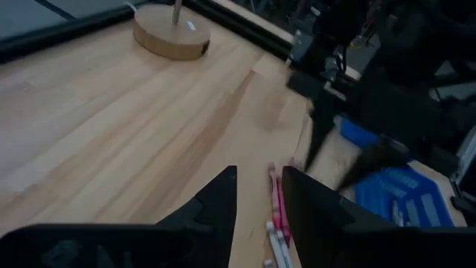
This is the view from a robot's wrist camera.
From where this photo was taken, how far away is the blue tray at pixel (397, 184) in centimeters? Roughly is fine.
38 centimeters
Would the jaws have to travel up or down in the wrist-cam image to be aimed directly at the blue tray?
down
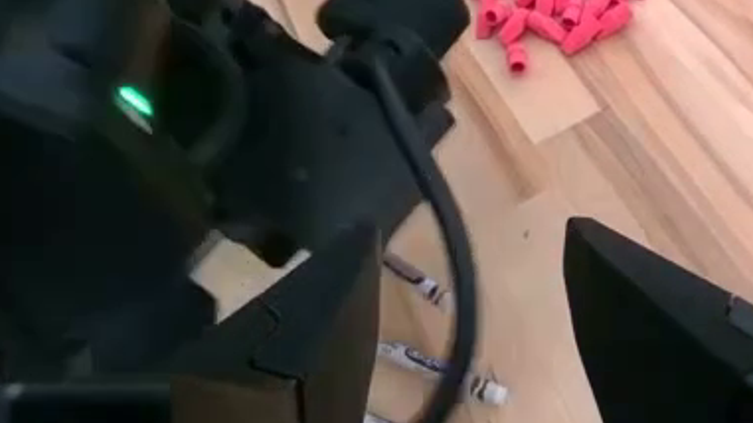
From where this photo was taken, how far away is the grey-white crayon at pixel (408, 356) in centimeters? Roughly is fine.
29 centimeters
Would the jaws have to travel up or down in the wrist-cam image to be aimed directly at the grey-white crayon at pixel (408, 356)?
down
